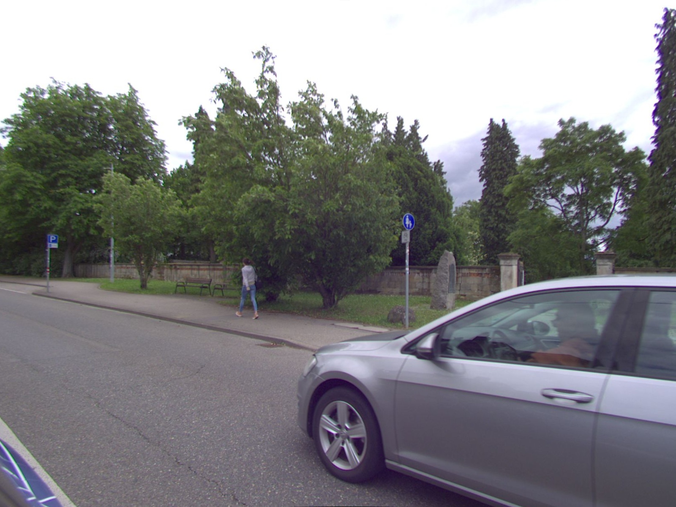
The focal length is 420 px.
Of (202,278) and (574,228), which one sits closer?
(202,278)

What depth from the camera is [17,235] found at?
3934 centimetres

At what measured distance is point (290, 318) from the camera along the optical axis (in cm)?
1334

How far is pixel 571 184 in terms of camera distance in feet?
115

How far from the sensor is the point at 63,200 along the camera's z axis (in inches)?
1528

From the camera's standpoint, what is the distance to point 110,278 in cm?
3684

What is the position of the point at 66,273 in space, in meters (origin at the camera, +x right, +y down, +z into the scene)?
(-24.67, 1.78, 38.96)

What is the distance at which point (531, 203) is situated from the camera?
137 ft

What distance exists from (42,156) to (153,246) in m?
20.6

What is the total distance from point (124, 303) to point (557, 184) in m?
34.2

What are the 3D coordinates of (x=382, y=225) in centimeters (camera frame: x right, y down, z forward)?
(144, -89, 1363)

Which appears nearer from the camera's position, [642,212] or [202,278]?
[202,278]

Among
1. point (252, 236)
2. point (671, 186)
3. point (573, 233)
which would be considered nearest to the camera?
point (252, 236)

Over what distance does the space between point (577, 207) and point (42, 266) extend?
5290cm

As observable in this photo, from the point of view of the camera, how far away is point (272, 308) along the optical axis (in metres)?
15.1

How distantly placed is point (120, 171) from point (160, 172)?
392 centimetres

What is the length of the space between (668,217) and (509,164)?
85.8ft

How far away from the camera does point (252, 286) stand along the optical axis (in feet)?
39.9

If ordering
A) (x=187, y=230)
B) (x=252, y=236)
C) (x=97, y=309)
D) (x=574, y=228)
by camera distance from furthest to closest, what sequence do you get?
1. (x=574, y=228)
2. (x=187, y=230)
3. (x=97, y=309)
4. (x=252, y=236)

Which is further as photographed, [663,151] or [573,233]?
[573,233]

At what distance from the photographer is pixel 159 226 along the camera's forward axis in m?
22.6

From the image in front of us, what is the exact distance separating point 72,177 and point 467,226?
33.8 meters

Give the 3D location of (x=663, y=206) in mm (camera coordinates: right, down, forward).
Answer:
(22544, -3177, 28638)
